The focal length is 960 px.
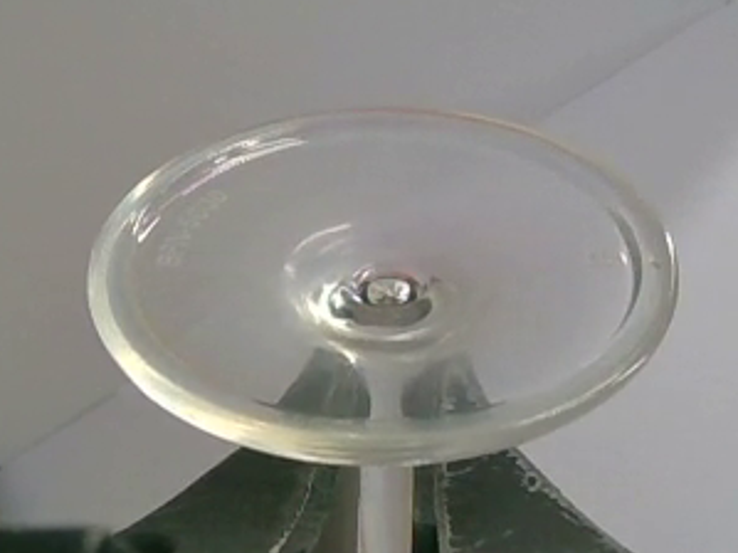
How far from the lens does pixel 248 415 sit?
106mm

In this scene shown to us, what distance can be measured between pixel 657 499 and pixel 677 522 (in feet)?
0.080

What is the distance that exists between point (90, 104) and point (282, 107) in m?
0.161

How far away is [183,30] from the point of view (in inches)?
27.37

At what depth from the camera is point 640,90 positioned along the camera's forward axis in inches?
37.64

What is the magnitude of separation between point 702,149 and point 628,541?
0.377 m

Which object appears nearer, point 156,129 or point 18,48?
point 18,48

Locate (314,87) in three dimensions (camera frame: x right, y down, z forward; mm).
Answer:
(-45, -158, 800)

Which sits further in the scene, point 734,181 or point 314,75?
point 734,181

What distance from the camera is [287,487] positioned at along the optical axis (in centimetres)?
9.1

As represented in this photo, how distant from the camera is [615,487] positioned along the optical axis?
0.848m

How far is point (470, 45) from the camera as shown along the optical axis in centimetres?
84.5

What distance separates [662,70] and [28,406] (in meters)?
0.720

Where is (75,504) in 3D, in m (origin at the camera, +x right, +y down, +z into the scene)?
(-0.292, 0.226, 1.006)

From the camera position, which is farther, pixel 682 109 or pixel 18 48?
pixel 682 109

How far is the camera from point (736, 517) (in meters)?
0.808

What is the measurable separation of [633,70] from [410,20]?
0.986 feet

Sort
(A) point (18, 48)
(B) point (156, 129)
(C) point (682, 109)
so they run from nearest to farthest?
(A) point (18, 48) < (B) point (156, 129) < (C) point (682, 109)

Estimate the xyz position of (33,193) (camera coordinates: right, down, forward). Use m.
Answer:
(-0.257, -0.065, 0.759)

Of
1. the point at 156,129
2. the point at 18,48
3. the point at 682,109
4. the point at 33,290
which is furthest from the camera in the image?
the point at 682,109

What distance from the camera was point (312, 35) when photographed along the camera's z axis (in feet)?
2.463

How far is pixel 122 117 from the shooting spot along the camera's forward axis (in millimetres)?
734

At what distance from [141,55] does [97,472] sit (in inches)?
19.26
